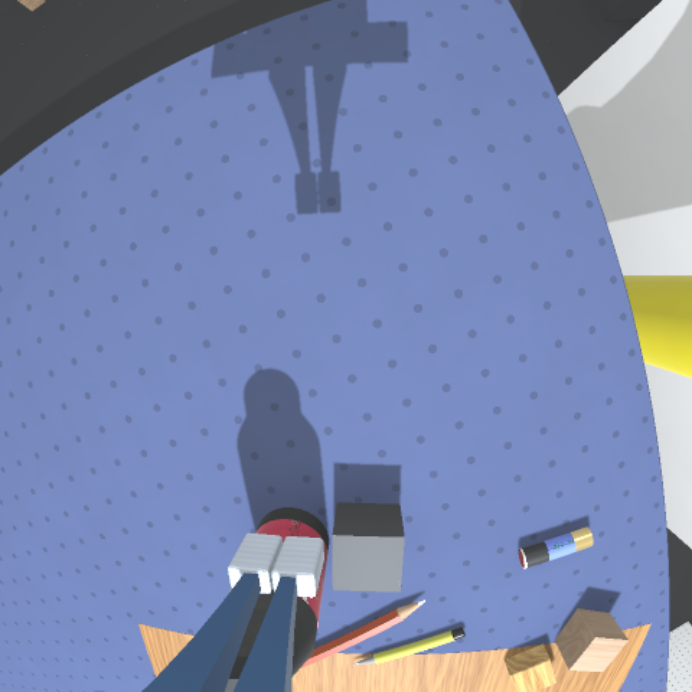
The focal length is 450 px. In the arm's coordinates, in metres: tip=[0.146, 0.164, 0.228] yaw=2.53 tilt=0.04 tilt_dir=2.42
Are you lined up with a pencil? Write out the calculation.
Pencil: at (362, 633)
Where the gripper would land: (328, 408)
Gap right in the picture ≈ 0.017 m
Gap up in the picture ≈ -0.163 m
Picture right, in the arm's axes = (cos(yaw), sin(yaw)) = (cos(2.53), sin(2.53)) = (-0.819, 0.574)
Picture up, in the arm's axes = (-sin(yaw), cos(yaw)) = (-0.574, -0.819)
Move = gap right · picture right + gap up · picture up = 0.017 · (-0.819, 0.574) + (-0.163) · (-0.574, -0.819) = (0.080, 0.143) m
New position = tip + move = (0.146, 0.164) + (0.080, 0.143) = (0.226, 0.307) m
Distance to move = √(0.080² + 0.143²) = 0.164 m
Lined up (within 0.02 m)? 0.164 ≥ 0.02, so no
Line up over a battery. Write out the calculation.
Battery: at (555, 548)
Where the gripper would land: (328, 408)
Gap right in the picture ≈ 0.143 m
Gap up in the picture ≈ -0.096 m
Picture right, in the arm's axes = (cos(yaw), sin(yaw)) = (cos(2.53), sin(2.53)) = (-0.819, 0.574)
Picture up, in the arm's axes = (-sin(yaw), cos(yaw)) = (-0.574, -0.819)
Move = gap right · picture right + gap up · picture up = 0.143 · (-0.819, 0.574) + (-0.096) · (-0.574, -0.819) = (-0.062, 0.161) m
New position = tip + move = (0.146, 0.164) + (-0.062, 0.161) = (0.084, 0.325) m
Distance to move = √((-0.062)² + 0.161²) = 0.173 m
Lined up before the move (within 0.02 m)? 0.173 ≥ 0.02, so no
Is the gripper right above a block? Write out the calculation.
Block: at (531, 669)
Where the gripper would land: (328, 408)
Gap right in the picture ≈ 0.143 m
Gap up in the picture ≈ -0.209 m
Picture right, in the arm's axes = (cos(yaw), sin(yaw)) = (cos(2.53), sin(2.53)) = (-0.819, 0.574)
Picture up, in the arm's axes = (-sin(yaw), cos(yaw)) = (-0.574, -0.819)
Move = gap right · picture right + gap up · picture up = 0.143 · (-0.819, 0.574) + (-0.209) · (-0.574, -0.819) = (0.003, 0.253) m
New position = tip + move = (0.146, 0.164) + (0.003, 0.253) = (0.149, 0.417) m
Distance to move = √(0.003² + 0.253²) = 0.253 m
Lined up (within 0.02 m)? 0.253 ≥ 0.02, so no
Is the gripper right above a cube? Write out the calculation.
Cube: at (368, 547)
Where the gripper would land: (328, 408)
Gap right in the picture ≈ 0.022 m
Gap up in the picture ≈ -0.069 m
Picture right, in the arm's axes = (cos(yaw), sin(yaw)) = (cos(2.53), sin(2.53)) = (-0.819, 0.574)
Picture up, in the arm's axes = (-sin(yaw), cos(yaw)) = (-0.574, -0.819)
Move = gap right · picture right + gap up · picture up = 0.022 · (-0.819, 0.574) + (-0.069) · (-0.574, -0.819) = (0.022, 0.069) m
New position = tip + move = (0.146, 0.164) + (0.022, 0.069) = (0.168, 0.233) m
Distance to move = √(0.022² + 0.069²) = 0.072 m
Lined up (within 0.02 m)? 0.072 ≥ 0.02, so no
